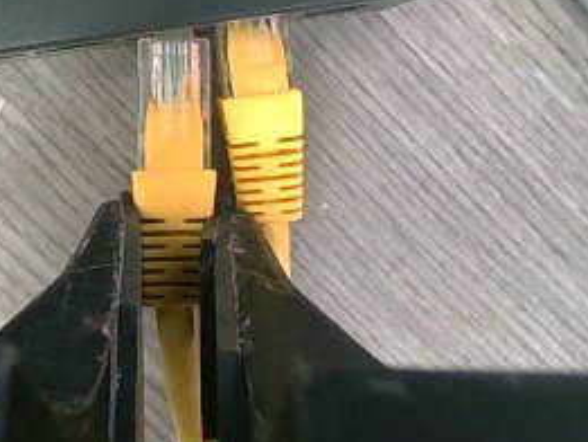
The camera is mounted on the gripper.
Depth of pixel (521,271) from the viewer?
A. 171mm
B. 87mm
A
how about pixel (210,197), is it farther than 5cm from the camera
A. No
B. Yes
B
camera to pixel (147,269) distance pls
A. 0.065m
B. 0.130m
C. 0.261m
B
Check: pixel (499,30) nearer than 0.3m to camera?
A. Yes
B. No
A
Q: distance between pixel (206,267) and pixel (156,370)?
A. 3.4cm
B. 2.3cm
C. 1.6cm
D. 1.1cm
A
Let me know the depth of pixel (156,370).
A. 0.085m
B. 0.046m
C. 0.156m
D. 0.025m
C
